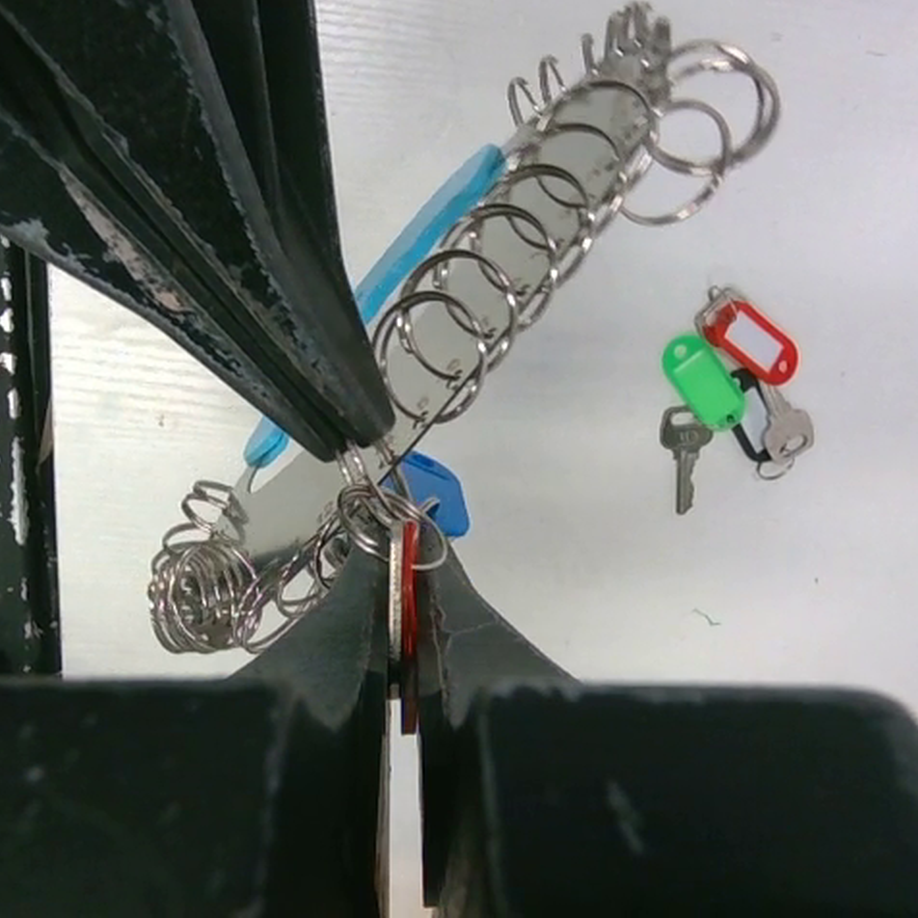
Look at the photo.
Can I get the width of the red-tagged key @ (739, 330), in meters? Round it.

0.02

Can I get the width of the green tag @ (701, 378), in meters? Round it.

0.02

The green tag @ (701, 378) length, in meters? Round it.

0.05

